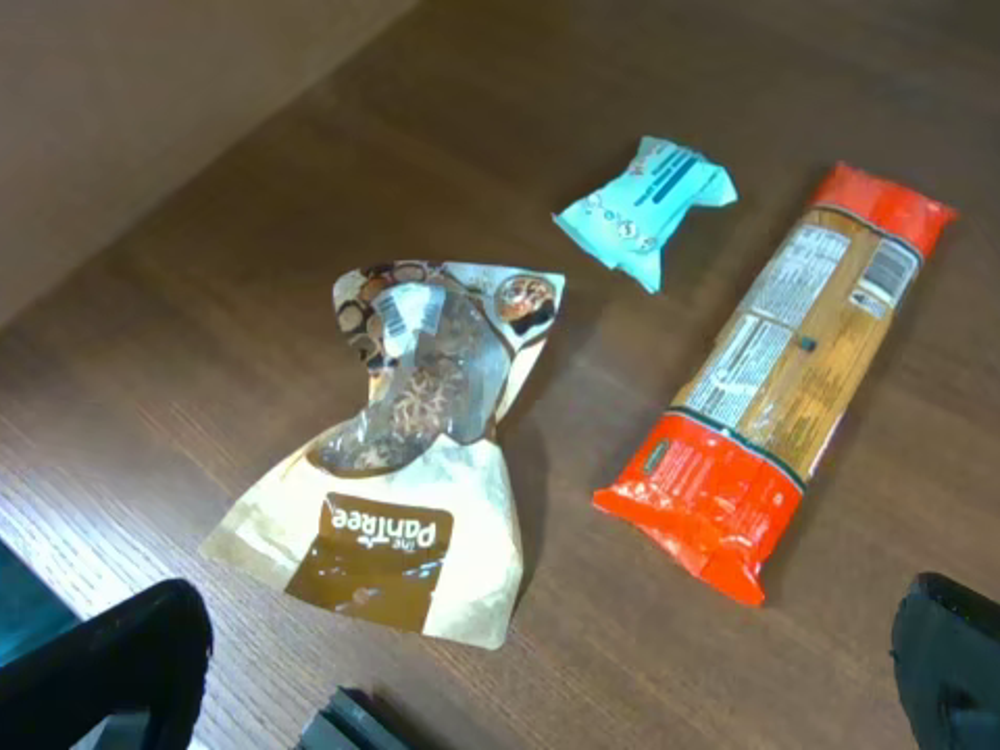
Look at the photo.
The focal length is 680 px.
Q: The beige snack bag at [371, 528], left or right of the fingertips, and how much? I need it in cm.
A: Probably 10.2 cm to the left.
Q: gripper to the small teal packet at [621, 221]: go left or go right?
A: Confirmed: right.
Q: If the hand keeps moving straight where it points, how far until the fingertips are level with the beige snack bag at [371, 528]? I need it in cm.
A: About 20.6 cm, forward only.
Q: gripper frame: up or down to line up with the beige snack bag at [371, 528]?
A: Shift down.
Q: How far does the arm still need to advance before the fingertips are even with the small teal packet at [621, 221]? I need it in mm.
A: About 352 mm along the axis.
